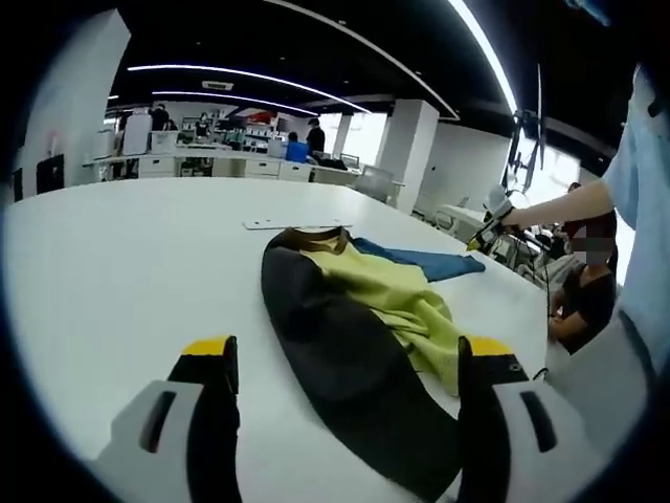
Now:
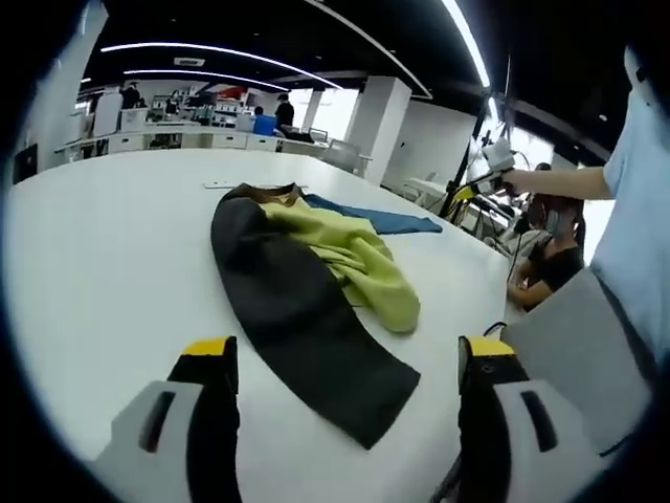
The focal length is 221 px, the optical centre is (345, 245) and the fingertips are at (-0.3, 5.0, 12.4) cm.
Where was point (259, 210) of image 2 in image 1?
[314, 266]
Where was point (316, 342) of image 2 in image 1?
[387, 415]
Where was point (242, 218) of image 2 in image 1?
[297, 277]
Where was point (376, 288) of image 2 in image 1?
[440, 356]
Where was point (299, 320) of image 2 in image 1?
[370, 395]
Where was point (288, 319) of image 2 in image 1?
[357, 392]
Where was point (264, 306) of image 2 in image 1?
[329, 376]
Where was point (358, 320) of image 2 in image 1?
[423, 387]
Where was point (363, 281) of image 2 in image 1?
[428, 348]
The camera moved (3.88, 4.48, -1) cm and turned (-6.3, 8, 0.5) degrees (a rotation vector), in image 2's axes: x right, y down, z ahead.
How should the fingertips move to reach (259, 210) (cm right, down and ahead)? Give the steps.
Match in image 1: (314, 266)
Lens distortion: too large to triangulate
Depth ≈ 26.7 cm
Right of the camera ≈ -11.1 cm
Down from the camera ≈ -4.6 cm
From the fingertips = (right, down, depth) - fingertips = (-11.1, -4.6, 26.7) - (-0.3, 5.0, 12.4) = (-10.8, -9.6, 14.3) cm
If I closed now, would that point be between the fingertips? no
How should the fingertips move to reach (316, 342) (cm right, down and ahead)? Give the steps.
Match in image 1: (387, 415)
Lens distortion: too large to triangulate
Depth ≈ 17.2 cm
Right of the camera ≈ -2.4 cm
Down from the camera ≈ 8.1 cm
From the fingertips = (right, down, depth) - fingertips = (-2.4, 8.1, 17.2) - (-0.3, 5.0, 12.4) = (-2.1, 3.1, 4.8) cm
If I closed now, would that point be between the fingertips? no
